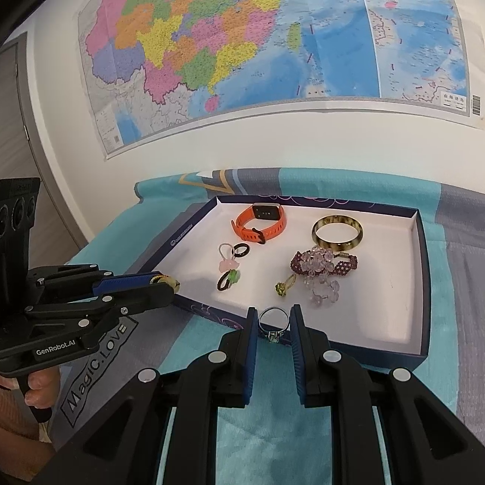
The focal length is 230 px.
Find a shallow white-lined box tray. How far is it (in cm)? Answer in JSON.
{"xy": [379, 320], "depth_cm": 17.7}
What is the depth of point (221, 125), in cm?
35.4
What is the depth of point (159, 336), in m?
0.205
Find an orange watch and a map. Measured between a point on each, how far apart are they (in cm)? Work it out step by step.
Orange watch: pixel (259, 211), depth ~ 31.3 cm
Map: pixel (140, 83), depth ~ 33.4 cm
Difference in the image plane ~ 42.4 cm
Depth difference = 33.4 - 31.3 = 2.1 cm
Distance = sqrt(difference in the image plane**2 + depth difference**2) = sqrt(42.4**2 + 2.1**2) = 42.5 cm
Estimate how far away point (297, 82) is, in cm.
25.7
